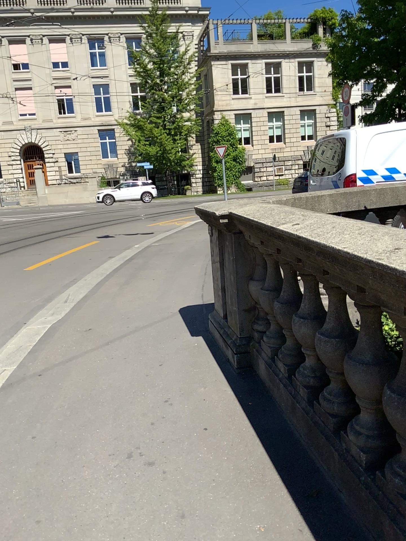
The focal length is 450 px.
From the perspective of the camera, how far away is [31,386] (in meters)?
3.02

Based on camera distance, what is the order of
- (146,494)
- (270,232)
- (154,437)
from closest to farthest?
1. (146,494)
2. (270,232)
3. (154,437)

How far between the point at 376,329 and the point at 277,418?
96 cm

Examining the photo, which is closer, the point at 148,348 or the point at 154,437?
the point at 154,437

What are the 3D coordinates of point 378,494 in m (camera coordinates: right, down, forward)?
(0.60, 0.78, 1.55)

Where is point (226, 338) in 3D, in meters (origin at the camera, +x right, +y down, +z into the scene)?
(0.16, 0.49, 3.17)

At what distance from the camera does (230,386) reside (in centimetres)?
279

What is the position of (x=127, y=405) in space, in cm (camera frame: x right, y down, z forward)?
(-45, 81, 266)

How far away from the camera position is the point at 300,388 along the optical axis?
2256 mm

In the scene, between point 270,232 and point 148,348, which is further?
point 148,348

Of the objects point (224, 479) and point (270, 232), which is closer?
point (224, 479)

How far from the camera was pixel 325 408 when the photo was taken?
2.00 m

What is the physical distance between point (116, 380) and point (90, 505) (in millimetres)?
1127

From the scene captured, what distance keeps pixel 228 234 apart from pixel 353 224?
1260mm

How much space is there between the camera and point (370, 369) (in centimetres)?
160

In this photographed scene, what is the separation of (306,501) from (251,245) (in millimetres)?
1302

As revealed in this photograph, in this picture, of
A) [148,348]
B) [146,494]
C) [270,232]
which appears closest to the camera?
[146,494]

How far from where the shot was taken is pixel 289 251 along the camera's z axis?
2098 mm

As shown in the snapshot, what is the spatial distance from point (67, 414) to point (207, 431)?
34.0 inches

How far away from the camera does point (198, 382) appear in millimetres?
2883

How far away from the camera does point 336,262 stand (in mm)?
1559

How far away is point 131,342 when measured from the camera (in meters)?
3.62

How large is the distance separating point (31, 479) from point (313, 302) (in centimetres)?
155
